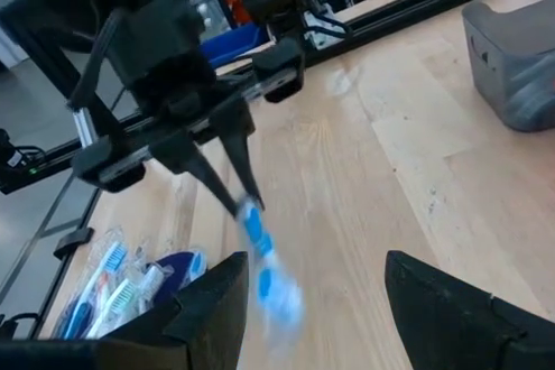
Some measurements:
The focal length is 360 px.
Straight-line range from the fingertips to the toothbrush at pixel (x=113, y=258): thirty centimetres.
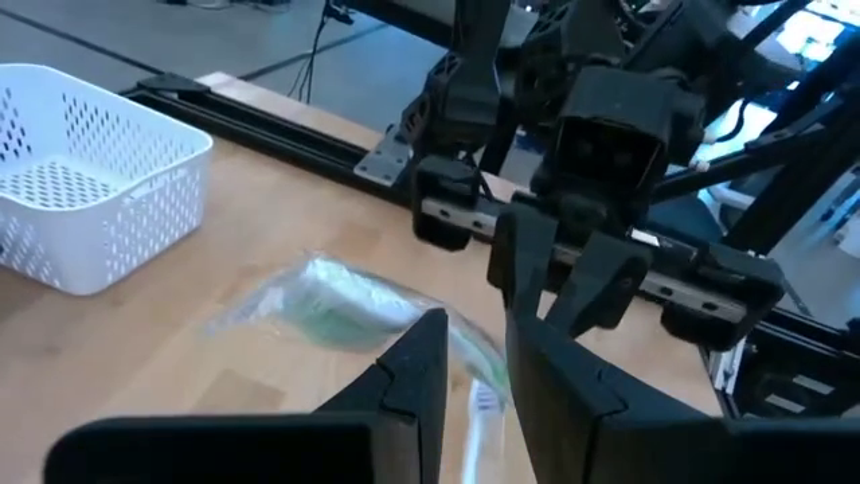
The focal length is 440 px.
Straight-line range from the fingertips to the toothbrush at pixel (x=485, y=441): twenty-four centimetres.
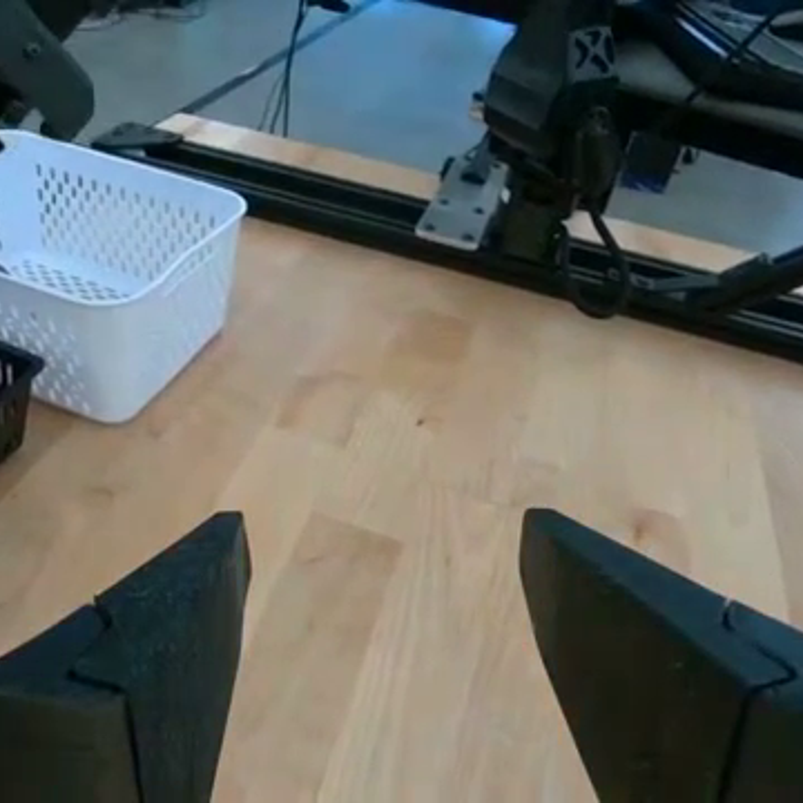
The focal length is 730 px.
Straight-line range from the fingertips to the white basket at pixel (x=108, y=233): forty-three centimetres.
